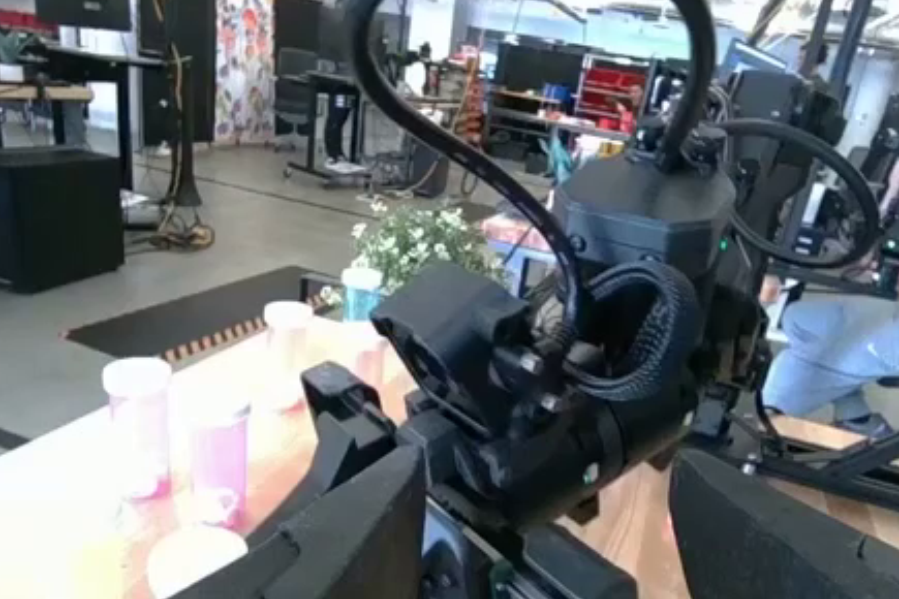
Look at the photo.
Input: If we only count the gripper's forward direction, how far is the white cap at pixel [135, 379] from the fingertips?
Output: 16.9 cm.
Input: Left or right: which way must the jaws travel to line up with the white cap at pixel [135, 379]?
Output: I'm going with left.
